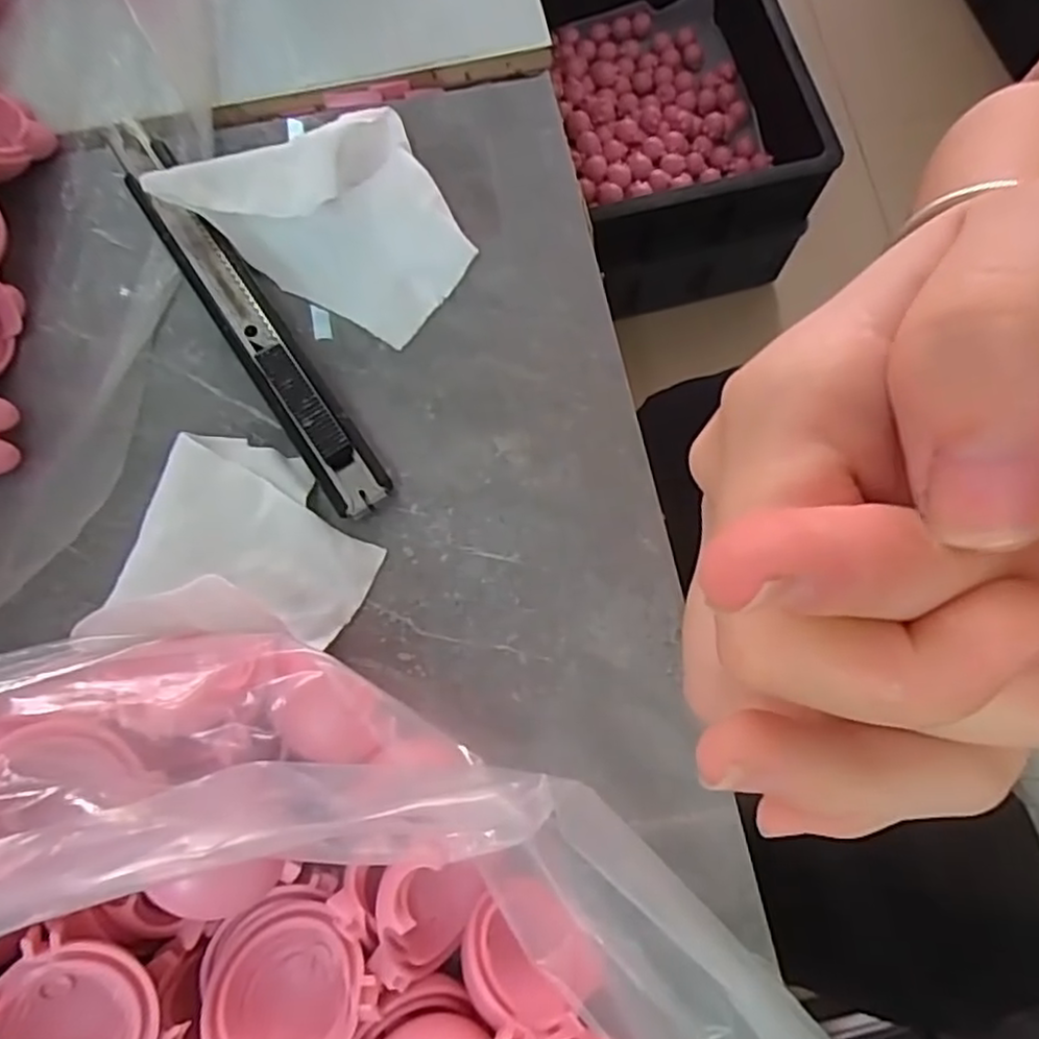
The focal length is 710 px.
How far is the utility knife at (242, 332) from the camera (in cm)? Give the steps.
Edges: (117, 124), (372, 510)
True size across the view ~ 11.9 cm
Apparent size = sqrt((372 - 117)**2 + (510 - 124)**2) = 463 px
Distance = focal length * true size / apparent size = 710 * 11.9 / 463 = 18.2 cm
